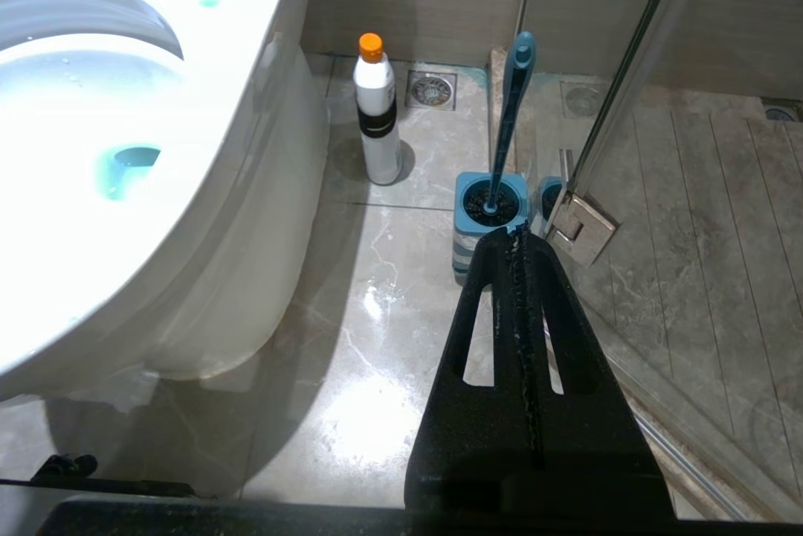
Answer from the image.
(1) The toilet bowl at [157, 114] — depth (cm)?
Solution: Depth: 54.6cm.
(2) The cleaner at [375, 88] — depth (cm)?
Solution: Depth: 65.5cm.
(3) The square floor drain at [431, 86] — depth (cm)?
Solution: Depth: 94.4cm.
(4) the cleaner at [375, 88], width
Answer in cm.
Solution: Approximately 5.6cm.
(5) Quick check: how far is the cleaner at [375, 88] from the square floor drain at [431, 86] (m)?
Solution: About 0.316m.
